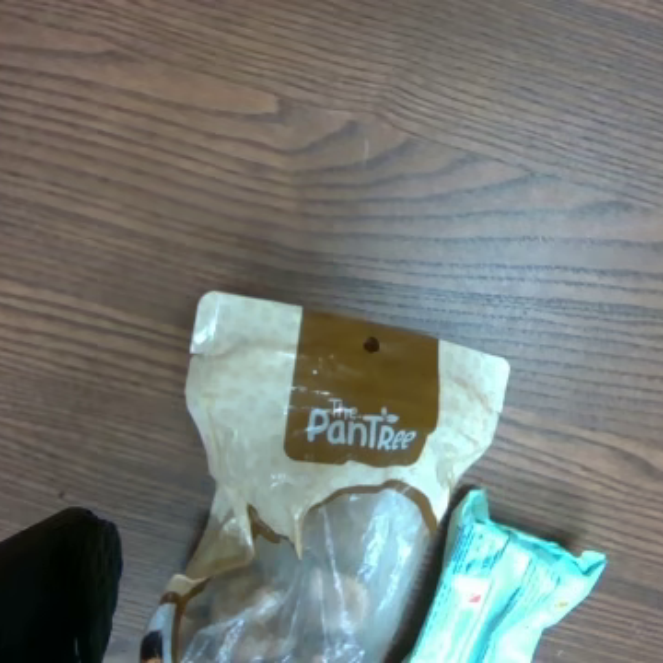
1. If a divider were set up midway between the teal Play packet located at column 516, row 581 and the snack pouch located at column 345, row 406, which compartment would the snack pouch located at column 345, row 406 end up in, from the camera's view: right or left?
left
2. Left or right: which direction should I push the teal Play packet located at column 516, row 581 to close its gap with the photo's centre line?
left
